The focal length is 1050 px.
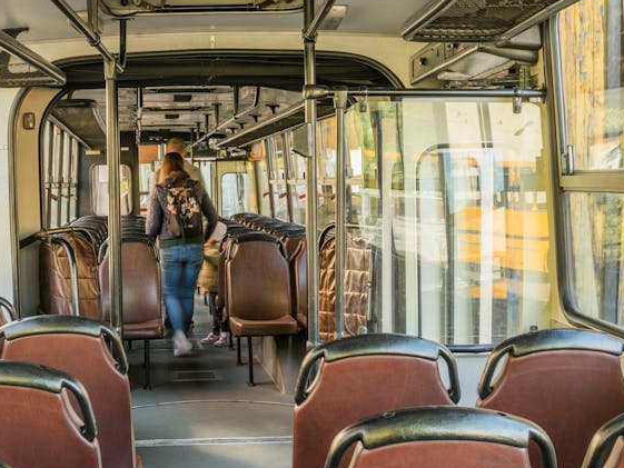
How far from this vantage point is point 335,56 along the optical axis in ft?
25.3

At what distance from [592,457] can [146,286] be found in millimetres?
6255

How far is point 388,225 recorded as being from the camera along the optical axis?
5.65 meters

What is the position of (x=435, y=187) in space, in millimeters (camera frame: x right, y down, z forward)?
(656, -248, 5688)

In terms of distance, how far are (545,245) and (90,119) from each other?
10.5 metres

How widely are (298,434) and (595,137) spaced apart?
8.36 ft

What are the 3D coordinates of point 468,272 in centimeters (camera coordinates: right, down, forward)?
(84, 21, 569)

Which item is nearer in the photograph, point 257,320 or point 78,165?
point 257,320

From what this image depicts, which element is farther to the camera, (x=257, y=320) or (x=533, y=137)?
(x=257, y=320)

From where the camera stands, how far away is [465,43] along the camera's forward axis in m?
5.52

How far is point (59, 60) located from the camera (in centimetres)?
774

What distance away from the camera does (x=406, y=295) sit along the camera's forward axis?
5.67m

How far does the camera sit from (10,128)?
25.5 feet

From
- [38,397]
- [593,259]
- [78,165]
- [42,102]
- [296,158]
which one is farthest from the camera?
[78,165]

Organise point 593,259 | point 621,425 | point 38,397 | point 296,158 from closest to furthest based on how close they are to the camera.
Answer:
point 621,425
point 38,397
point 593,259
point 296,158

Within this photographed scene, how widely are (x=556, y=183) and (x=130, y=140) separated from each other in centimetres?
1454

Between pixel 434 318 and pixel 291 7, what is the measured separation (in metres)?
2.18

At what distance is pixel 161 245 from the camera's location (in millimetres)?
8693

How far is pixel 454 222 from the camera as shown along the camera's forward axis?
5683mm

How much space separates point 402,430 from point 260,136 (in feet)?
34.3

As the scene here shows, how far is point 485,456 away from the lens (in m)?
2.02

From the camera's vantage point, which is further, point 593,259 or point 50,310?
point 50,310

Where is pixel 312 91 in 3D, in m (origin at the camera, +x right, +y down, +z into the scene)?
(0.00, -0.73, 5.40)
